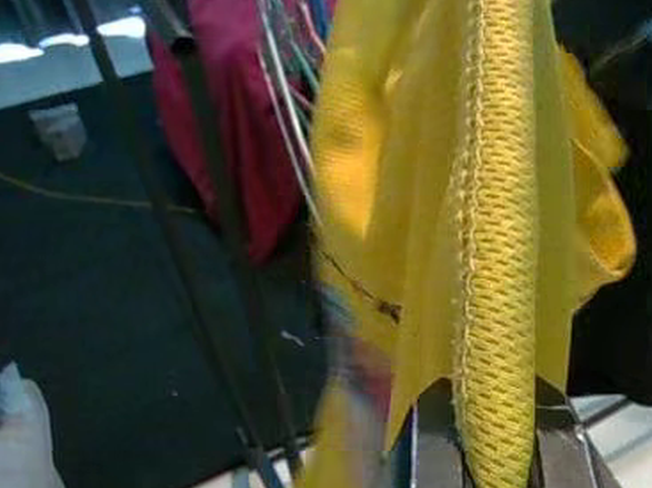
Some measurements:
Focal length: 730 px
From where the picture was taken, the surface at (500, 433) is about 74 millimetres away.
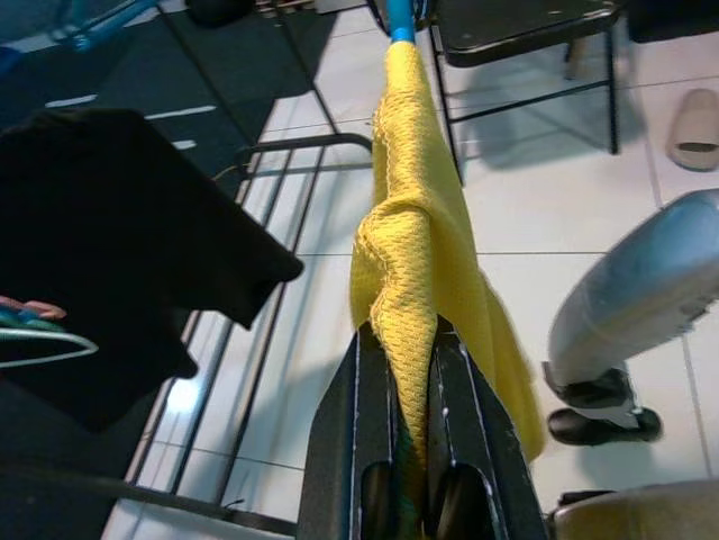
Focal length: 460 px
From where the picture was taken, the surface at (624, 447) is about 803 millimetres away.
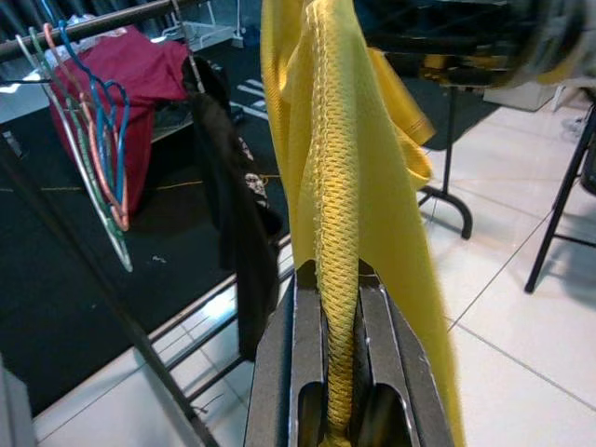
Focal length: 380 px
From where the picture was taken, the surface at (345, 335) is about 75 millimetres away.
